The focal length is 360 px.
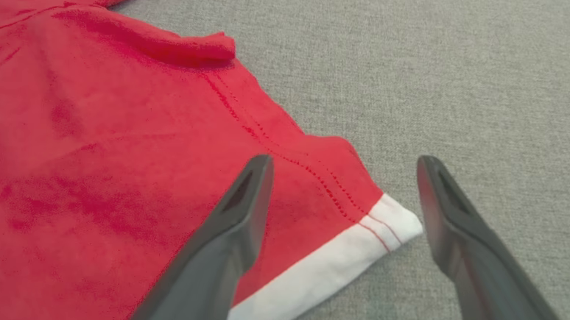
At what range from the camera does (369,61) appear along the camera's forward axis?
0.640 feet

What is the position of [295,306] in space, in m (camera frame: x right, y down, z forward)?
(0.004, 0.048, 0.119)

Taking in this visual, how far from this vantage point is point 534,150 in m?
0.165

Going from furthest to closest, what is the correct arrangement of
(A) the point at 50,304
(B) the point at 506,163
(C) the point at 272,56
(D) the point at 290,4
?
(D) the point at 290,4 > (C) the point at 272,56 > (B) the point at 506,163 > (A) the point at 50,304

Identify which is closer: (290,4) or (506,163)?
(506,163)

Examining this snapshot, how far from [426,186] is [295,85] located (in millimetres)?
105

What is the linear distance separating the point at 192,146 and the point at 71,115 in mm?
44

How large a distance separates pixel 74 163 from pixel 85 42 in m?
0.059

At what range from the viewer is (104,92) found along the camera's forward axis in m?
0.143

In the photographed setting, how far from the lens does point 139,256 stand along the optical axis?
0.406ft

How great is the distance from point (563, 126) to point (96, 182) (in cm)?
21.8

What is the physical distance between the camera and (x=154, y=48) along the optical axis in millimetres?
168

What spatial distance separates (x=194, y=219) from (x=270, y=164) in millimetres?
39

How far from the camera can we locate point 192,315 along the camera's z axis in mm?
68

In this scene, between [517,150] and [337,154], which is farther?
[517,150]

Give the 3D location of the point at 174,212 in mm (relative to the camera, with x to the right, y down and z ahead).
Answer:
(-36, 17, 125)

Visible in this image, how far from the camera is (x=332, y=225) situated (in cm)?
13.0

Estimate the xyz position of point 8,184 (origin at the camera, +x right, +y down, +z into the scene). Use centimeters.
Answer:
(-9.6, 0.8, 13.5)

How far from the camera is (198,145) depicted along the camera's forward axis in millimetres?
141

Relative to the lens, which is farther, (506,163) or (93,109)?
(506,163)

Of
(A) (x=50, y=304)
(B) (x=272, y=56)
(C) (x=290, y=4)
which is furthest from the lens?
(C) (x=290, y=4)

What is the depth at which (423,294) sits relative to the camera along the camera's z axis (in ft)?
0.431

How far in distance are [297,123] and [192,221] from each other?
68 mm
